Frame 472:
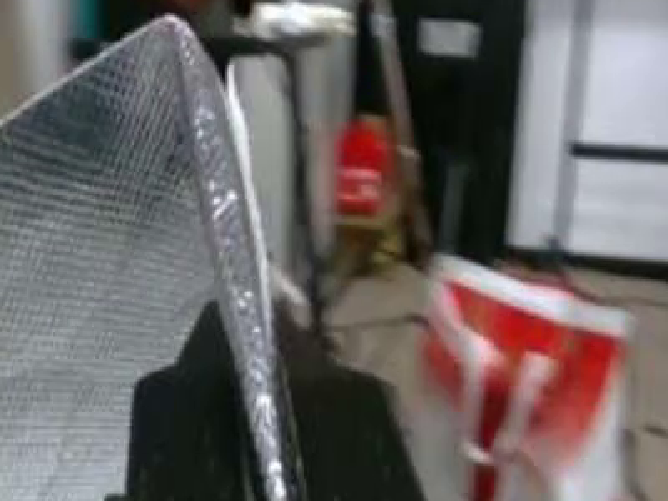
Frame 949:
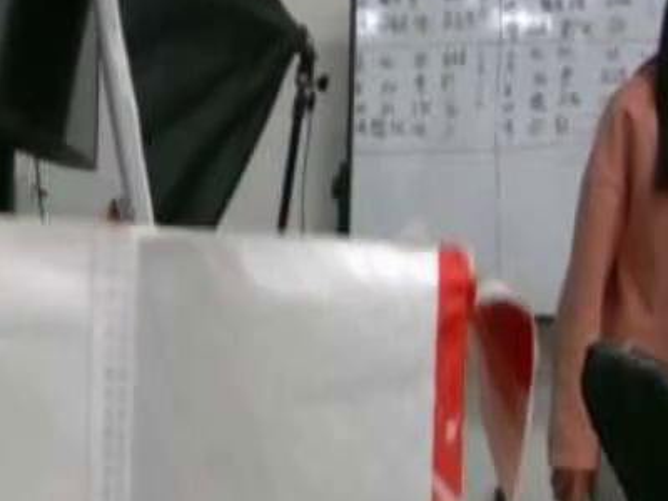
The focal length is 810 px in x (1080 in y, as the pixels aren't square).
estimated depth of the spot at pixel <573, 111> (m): 2.6
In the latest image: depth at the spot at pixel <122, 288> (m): 0.2
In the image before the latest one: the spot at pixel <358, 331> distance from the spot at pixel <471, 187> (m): 0.8
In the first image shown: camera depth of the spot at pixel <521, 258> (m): 2.9
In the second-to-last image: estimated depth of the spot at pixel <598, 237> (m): 2.9
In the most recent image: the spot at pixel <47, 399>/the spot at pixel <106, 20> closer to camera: spot at pixel <47, 399>
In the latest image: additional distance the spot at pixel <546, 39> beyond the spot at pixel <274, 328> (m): 2.4
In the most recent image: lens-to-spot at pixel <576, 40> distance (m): 2.6
